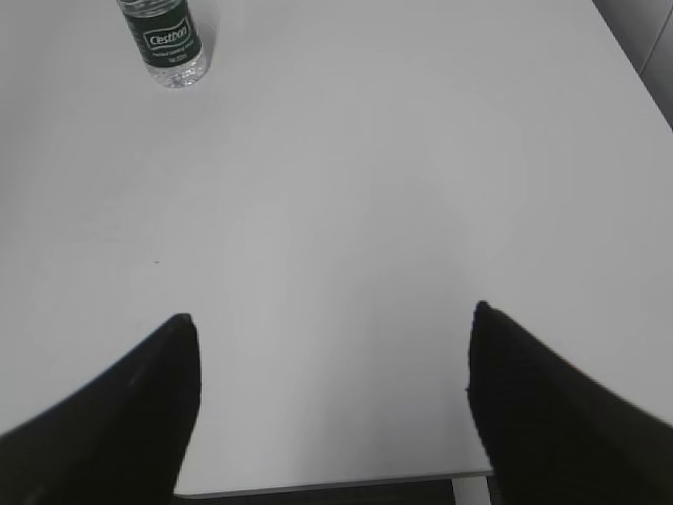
i need the depth for point (284, 367)
[a] 35.4 cm
[b] 11.5 cm
[c] 24.4 cm
[d] 16.8 cm
[a] 35.4 cm
which is deeper point (614, 455) or point (68, 317)
[a] point (68, 317)
[b] point (614, 455)
[a] point (68, 317)
What distance is point (11, 361) from the camera at?
[a] 9.0 cm
[b] 37.0 cm
[c] 18.3 cm
[b] 37.0 cm
What distance separates point (333, 478) from the camera?
[a] 14.4 cm
[b] 31.5 cm
[b] 31.5 cm
Say the depth of point (360, 137).
[a] 47.0 cm
[b] 22.5 cm
[a] 47.0 cm
I want to know how far point (360, 137) is from point (567, 294).
[a] 21.8 cm
[b] 13.8 cm
[a] 21.8 cm
